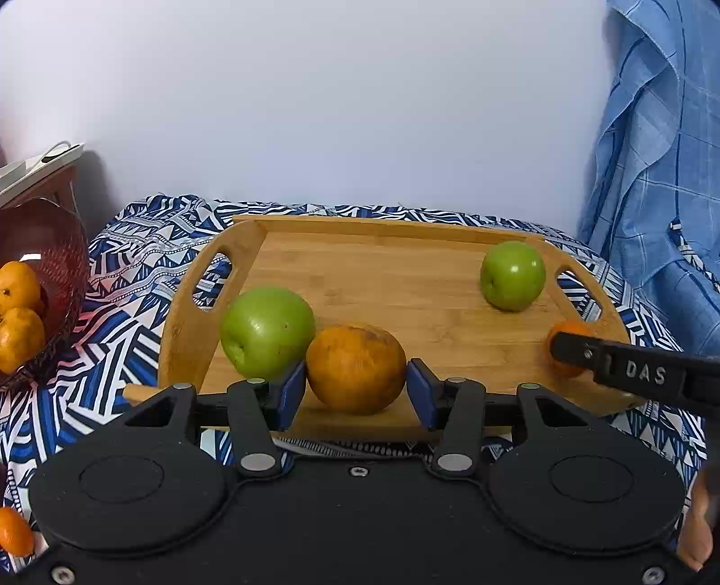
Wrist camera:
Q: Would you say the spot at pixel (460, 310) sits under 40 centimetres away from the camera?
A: yes
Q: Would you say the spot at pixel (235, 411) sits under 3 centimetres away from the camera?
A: no
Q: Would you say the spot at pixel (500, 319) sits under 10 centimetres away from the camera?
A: no
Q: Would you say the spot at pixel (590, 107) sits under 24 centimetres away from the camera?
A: no
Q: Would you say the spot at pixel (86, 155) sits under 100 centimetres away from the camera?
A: yes
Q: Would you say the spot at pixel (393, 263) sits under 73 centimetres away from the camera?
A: yes
